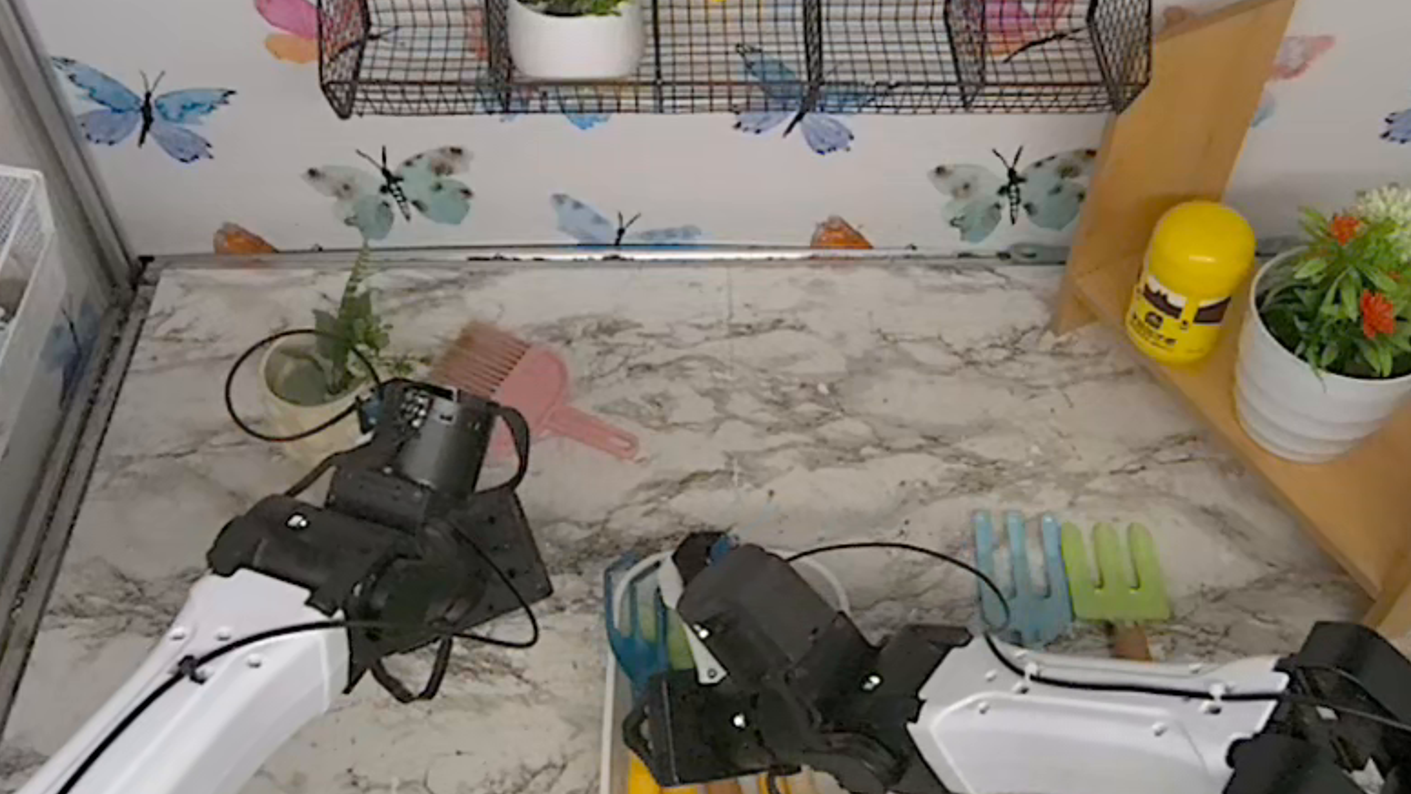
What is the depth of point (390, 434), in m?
0.654
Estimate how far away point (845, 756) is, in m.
0.669
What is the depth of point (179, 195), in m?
1.211
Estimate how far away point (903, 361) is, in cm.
116.7
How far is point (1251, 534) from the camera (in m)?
1.052
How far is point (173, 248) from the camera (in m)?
1.256
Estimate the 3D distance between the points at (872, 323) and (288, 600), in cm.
72.2
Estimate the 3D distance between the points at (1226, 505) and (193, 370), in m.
0.853
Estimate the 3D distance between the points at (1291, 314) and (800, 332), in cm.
41.1
